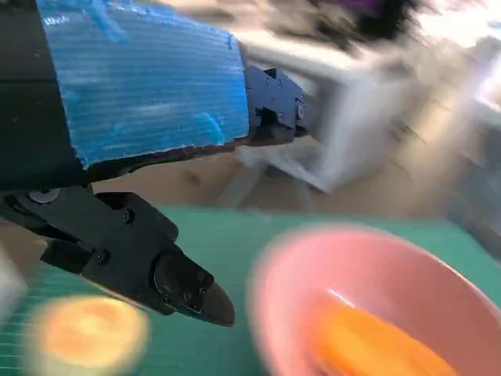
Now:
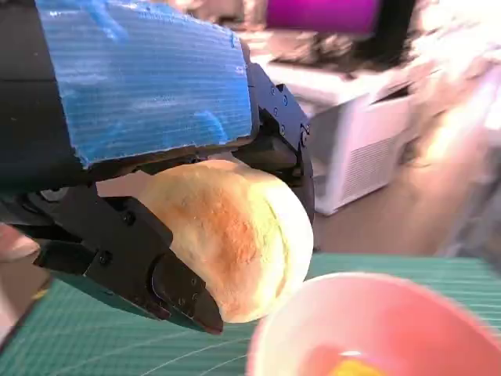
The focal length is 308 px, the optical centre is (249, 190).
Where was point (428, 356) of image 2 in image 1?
[411, 299]
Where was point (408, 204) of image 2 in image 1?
[399, 180]
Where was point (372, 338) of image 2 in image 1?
[363, 286]
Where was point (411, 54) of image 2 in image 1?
[413, 29]
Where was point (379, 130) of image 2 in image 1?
[376, 106]
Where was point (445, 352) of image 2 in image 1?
[426, 296]
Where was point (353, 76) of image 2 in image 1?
[354, 49]
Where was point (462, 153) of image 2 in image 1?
[455, 132]
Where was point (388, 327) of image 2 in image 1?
[378, 276]
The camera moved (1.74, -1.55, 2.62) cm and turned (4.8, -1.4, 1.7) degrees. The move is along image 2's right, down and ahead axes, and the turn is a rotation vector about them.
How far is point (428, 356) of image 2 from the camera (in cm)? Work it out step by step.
Same point in image 1: (411, 299)
Lens distortion: small
Without the rotation = (411, 299) rotated by (-4.8, 1.4, -1.7) degrees = (430, 325)
Shift in y = 325 - 356 = -31 px
Pixels from centre = 325 - 190 = 135 px
Depth = (focal length * move down - pixels from centre * move ahead) / shift = (308 * (-1.55) - 135 * 2.62) / (-31) = (-477.4 - 353.7) / (-31) = -831.1 / (-31) = 26.8 cm
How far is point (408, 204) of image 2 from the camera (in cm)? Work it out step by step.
Same point in image 1: (399, 180)
Lens distortion: small
Without the rotation = (399, 180) rotated by (-4.8, 1.4, -1.7) degrees = (408, 201)
Shift in y = 201 - 204 = -3 px, too small to triangulate
Depth: about 183.2 cm
